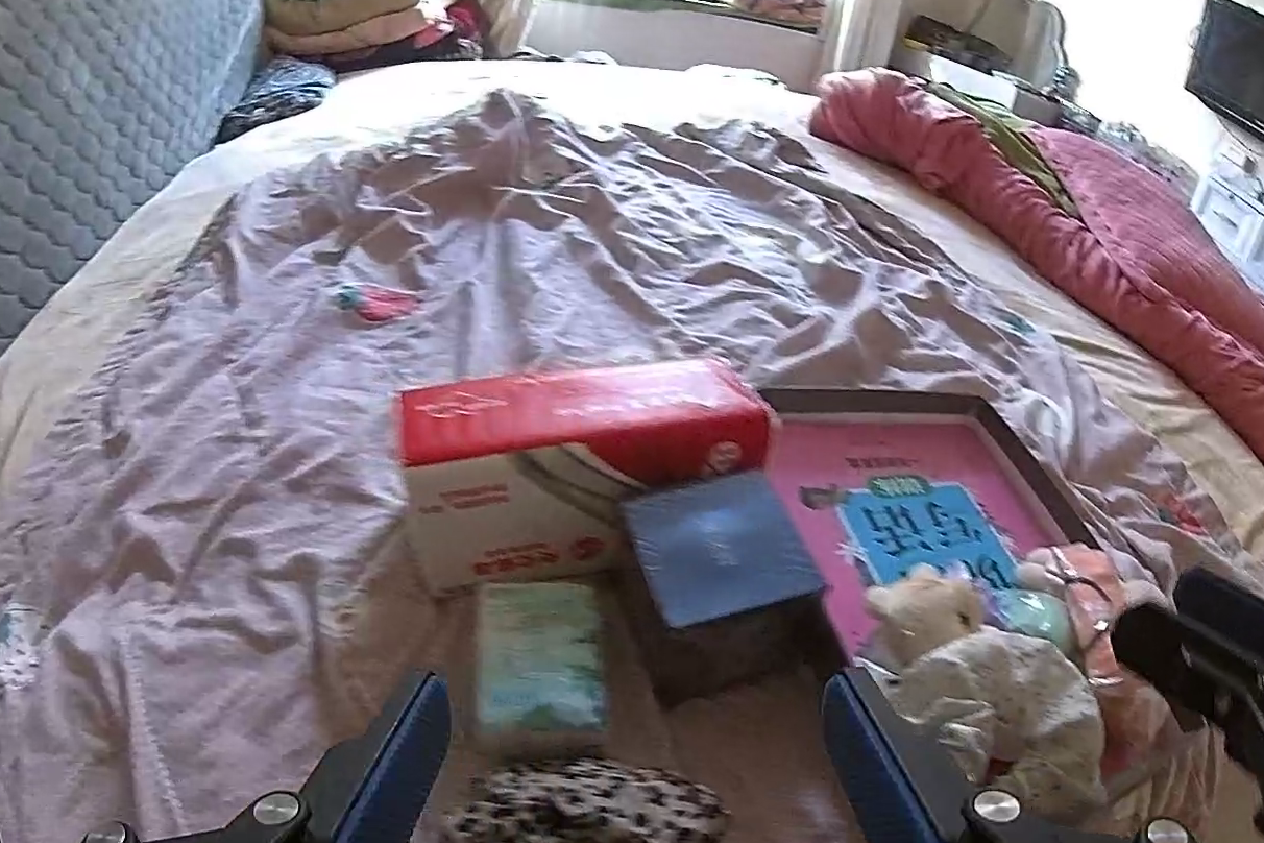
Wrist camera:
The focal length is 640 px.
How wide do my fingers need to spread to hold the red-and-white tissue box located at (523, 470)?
98 mm.

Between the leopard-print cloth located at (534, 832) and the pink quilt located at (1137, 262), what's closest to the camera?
The leopard-print cloth.

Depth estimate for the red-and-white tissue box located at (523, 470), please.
269 mm.

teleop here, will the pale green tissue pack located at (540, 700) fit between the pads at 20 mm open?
No.

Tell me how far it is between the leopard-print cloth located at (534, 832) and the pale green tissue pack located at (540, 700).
54 mm.

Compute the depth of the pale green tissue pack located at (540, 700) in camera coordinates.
240 mm.

